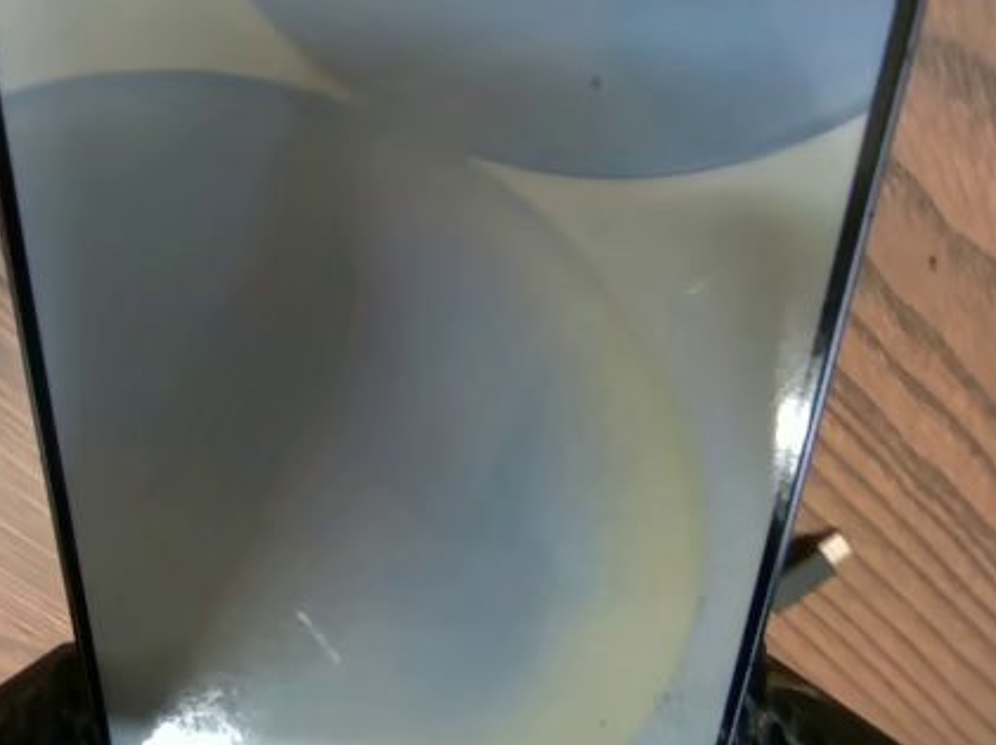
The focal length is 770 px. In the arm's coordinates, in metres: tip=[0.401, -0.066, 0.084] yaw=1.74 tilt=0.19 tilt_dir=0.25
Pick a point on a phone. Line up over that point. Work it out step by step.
Phone: pixel (434, 235)
Where the gripper would land: (420, 689)
Gap right in the image ≈ 0.001 m
Gap up in the image ≈ 0.058 m
Image right, in the arm's axes = (cos(yaw), sin(yaw)) = (cos(1.74), sin(1.74)) = (-0.168, 0.986)
Image up, in the arm's axes = (-sin(yaw), cos(yaw)) = (-0.986, -0.168)
Move = gap right × image right + gap up × image up = 0.001 × (-0.168, 0.986) + 0.058 × (-0.986, -0.168) = (-0.057, -0.009) m
Goal = tip + move = (0.401, -0.066) + (-0.057, -0.009) = (0.344, -0.075) m
Length of the move = √((-0.057)² + (-0.009)²) = 0.058 m
Lined up before the move (within 0.02 m)? 0.058 ≥ 0.02, so no
